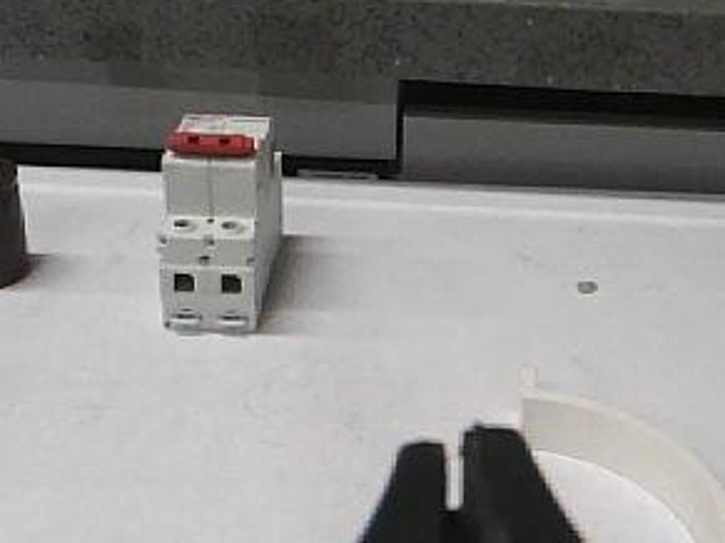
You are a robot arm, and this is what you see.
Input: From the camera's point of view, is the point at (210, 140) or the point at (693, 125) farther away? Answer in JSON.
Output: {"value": "point at (693, 125)"}
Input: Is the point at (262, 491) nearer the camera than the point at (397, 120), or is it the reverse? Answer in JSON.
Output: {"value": "point at (262, 491)"}
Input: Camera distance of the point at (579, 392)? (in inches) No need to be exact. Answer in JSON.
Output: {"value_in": 18}
